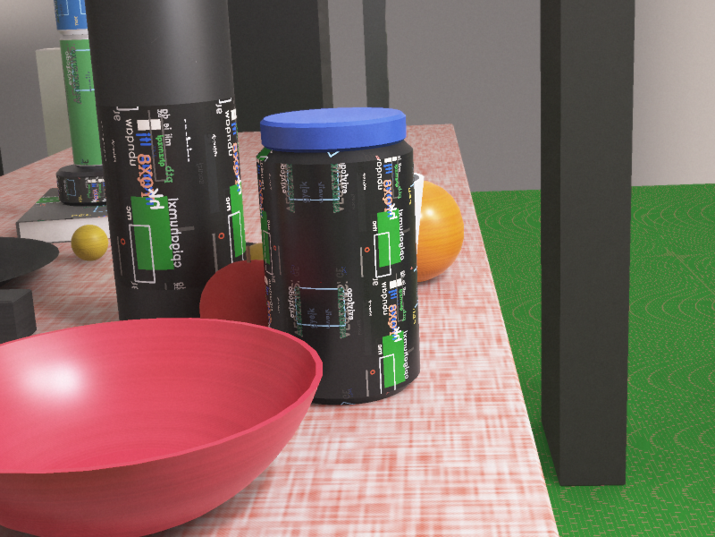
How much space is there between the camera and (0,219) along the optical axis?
1119mm

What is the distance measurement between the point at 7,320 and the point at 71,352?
6.85 inches

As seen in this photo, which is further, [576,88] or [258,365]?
[576,88]

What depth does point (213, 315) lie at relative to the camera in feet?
1.999

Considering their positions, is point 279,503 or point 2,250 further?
point 2,250

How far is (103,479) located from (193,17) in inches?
13.24

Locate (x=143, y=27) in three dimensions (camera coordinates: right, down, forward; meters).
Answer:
(-0.126, -0.142, 0.608)

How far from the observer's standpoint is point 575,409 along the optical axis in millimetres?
1945

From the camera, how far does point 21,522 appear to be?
0.388 metres

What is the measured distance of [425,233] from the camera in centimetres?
74.8

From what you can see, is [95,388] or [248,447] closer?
[248,447]

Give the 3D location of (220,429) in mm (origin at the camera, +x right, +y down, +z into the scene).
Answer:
(-67, 78, 502)

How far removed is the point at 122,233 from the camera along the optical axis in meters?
0.650

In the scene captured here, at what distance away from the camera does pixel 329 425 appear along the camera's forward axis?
528mm

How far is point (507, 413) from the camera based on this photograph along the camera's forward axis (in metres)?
0.533

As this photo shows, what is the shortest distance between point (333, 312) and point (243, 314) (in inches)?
3.39

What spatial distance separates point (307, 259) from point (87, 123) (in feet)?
1.892
